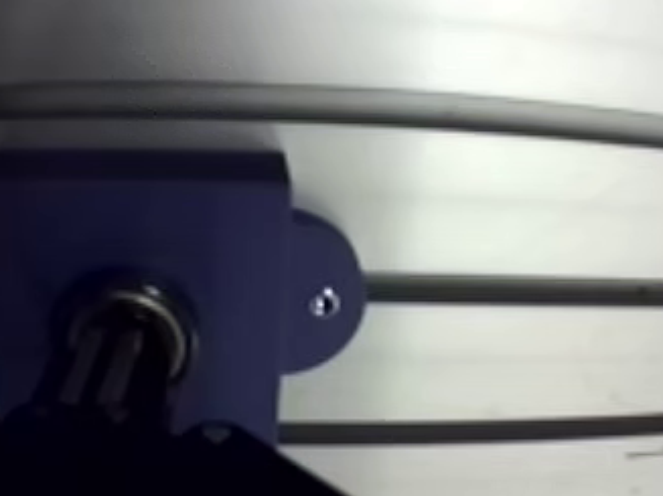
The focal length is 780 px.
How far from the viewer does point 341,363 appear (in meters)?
0.221

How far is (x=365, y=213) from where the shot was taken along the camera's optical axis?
20.3 cm

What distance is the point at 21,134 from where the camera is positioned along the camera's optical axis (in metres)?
0.183

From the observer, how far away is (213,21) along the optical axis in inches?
7.00

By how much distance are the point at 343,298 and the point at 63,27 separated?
0.098 metres

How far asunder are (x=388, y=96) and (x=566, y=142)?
50 mm

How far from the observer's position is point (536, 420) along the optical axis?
0.242 metres

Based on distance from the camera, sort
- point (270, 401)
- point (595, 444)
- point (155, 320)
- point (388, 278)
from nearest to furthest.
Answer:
point (155, 320) → point (270, 401) → point (388, 278) → point (595, 444)

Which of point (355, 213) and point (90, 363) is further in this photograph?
point (355, 213)

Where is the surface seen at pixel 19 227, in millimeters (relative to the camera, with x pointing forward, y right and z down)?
(167, -71, -5)

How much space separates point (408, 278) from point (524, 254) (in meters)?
0.033

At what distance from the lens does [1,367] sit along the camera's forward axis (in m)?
0.180

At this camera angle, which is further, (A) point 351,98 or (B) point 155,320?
(A) point 351,98

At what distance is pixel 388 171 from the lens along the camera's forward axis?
0.199m

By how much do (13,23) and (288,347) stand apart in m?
0.108

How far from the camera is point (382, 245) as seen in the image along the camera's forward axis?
0.679ft

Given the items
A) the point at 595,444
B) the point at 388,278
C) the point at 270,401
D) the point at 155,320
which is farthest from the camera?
the point at 595,444

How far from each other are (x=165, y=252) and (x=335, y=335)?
0.053 m

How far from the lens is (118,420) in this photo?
0.412 ft

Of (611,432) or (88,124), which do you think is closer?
(88,124)

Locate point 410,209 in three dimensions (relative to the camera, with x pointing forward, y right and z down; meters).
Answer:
(0.204, 0.021, -0.010)

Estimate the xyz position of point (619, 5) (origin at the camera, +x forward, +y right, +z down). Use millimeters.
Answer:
(186, 76, -64)

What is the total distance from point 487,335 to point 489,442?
0.041m
